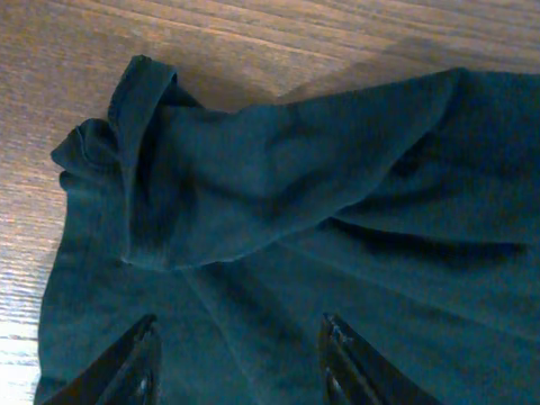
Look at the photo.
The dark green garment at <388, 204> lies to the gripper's right.
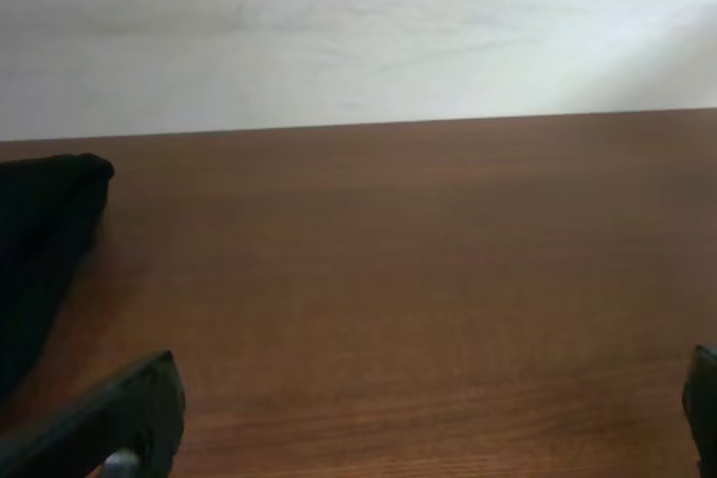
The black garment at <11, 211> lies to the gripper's left.
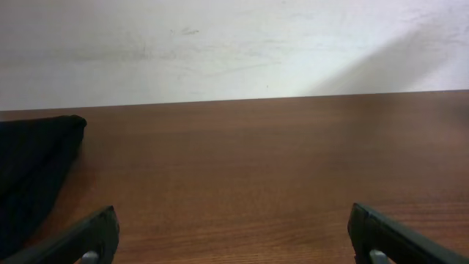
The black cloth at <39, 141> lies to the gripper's left.
